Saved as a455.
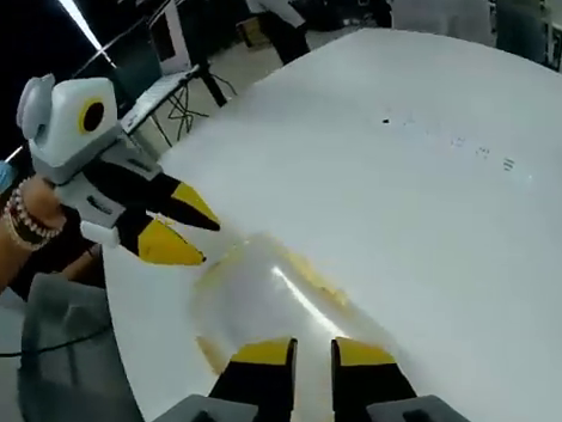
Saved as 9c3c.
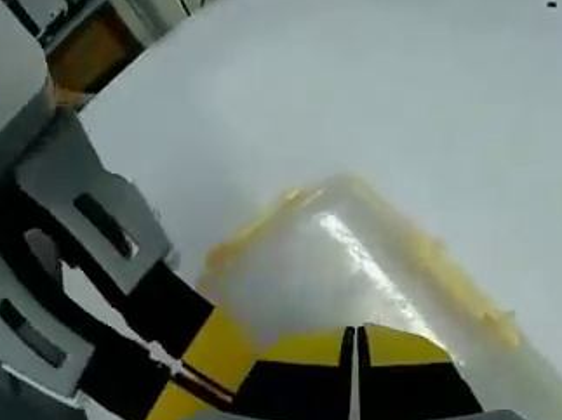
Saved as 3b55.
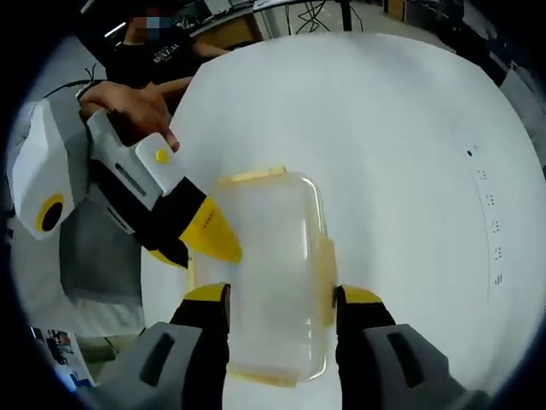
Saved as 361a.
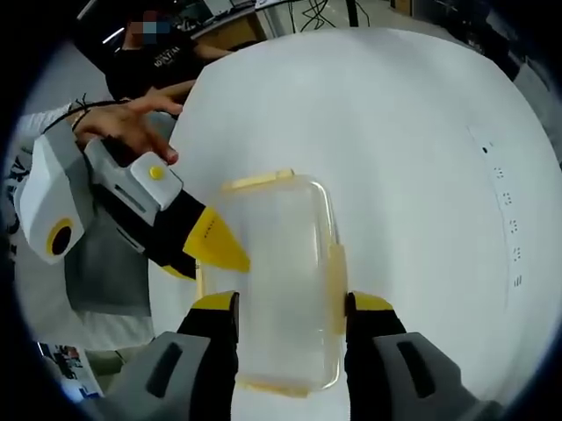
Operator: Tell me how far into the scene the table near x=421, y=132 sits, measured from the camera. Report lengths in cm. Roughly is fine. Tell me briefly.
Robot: Depth: 19 centimeters.
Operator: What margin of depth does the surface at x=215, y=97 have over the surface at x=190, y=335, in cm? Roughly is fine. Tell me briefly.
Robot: About 28 centimeters further away.
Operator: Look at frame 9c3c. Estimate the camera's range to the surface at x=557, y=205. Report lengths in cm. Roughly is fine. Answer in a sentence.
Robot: Its depth is about 17 centimeters.
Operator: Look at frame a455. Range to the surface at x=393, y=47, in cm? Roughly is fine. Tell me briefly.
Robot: Maybe 60 centimeters.
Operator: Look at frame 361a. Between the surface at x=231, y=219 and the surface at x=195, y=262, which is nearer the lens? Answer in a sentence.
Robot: The surface at x=195, y=262 is closer.
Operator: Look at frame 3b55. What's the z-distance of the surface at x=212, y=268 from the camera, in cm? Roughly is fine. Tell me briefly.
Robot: Approximately 21 centimeters.
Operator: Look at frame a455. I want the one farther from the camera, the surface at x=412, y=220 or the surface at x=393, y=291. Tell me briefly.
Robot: Looks like the surface at x=412, y=220.
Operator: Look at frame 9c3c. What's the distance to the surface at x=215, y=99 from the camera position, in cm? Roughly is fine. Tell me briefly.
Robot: 39 centimeters from the camera.
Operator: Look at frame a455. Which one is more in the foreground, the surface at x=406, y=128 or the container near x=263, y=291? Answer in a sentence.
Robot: That's the container near x=263, y=291.
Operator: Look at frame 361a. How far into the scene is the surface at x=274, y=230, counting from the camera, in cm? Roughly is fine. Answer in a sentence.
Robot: Its depth is about 21 centimeters.
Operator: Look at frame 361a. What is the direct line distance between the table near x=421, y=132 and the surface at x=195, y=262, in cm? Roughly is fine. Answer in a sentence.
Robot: The distance is about 31 centimeters.
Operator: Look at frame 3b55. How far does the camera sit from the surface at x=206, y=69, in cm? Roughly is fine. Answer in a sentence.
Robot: The depth is 41 centimeters.
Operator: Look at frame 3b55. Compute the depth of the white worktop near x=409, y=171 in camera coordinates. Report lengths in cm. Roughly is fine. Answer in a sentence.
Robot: It's roughly 18 centimeters from the lens.
